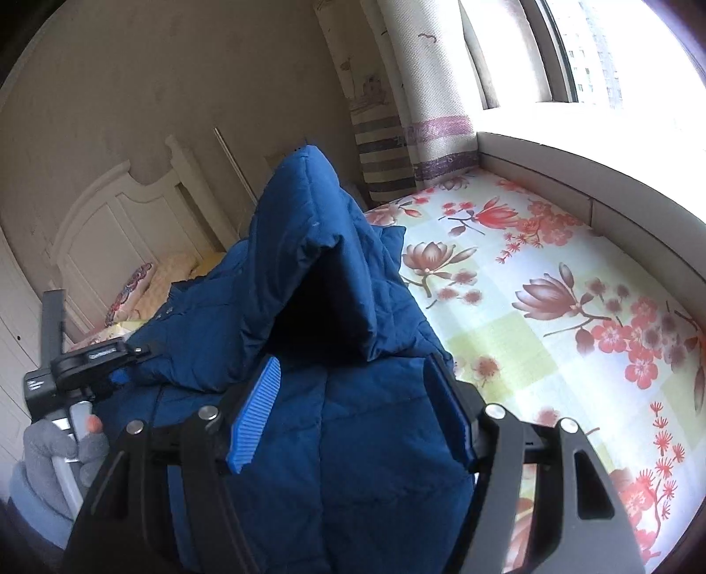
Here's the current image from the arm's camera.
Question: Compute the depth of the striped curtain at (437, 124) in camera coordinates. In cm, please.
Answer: 31.0 cm

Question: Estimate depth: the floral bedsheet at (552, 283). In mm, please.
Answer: 169 mm

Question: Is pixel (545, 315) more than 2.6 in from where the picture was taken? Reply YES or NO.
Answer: YES

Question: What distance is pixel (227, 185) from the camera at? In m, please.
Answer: 0.956 m

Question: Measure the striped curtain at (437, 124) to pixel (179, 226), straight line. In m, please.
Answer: 1.103 m

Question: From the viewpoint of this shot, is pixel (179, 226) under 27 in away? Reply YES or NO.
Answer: NO

